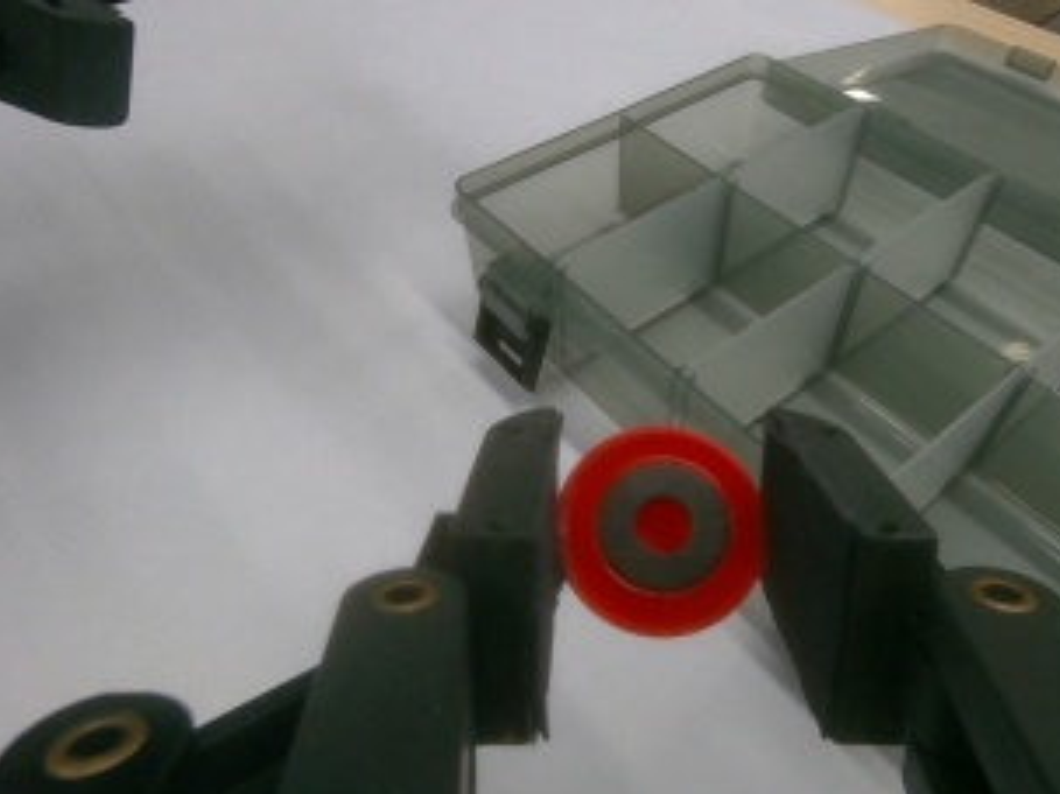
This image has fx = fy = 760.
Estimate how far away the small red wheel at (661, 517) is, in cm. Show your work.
Actual size ≈ 2.4 cm
Opposite edges: (661, 428), (661, 634)
Apparent size = 634 - 428 = 206 px
Distance from the camera = focal length · actual size / apparent size = 760 · 2.4 / 206 = 8.9 cm
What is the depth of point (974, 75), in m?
0.330
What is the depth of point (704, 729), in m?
0.165
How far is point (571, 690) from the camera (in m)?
0.170
